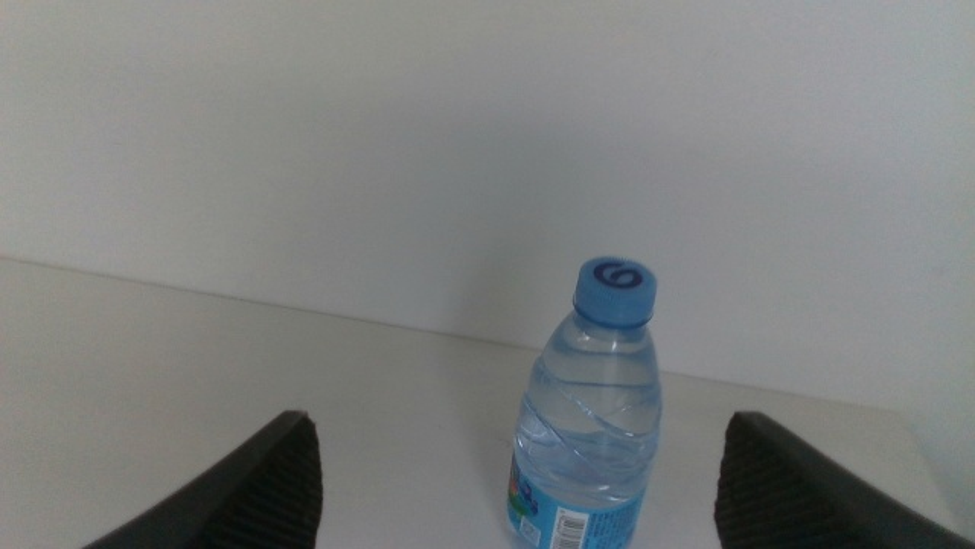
Input: Measured only along the gripper's pointing direction, how far away from the fingertips is the bottle @ <591, 412>?
Output: 0.167m
Input: The gripper must shift which way to line up with the bottle @ <591, 412>, left or right?
Output: right
